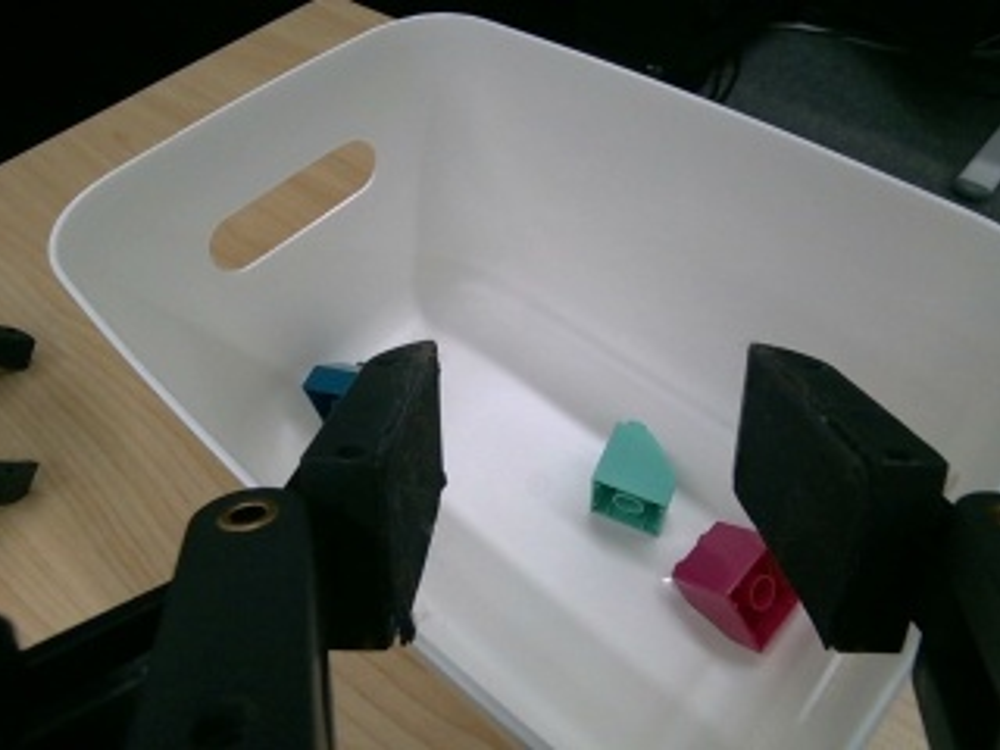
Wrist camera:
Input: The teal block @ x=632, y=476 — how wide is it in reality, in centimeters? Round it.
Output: 3 cm
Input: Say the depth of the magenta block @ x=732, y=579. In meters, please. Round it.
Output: 0.25 m
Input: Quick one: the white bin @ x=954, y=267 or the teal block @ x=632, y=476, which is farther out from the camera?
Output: The teal block
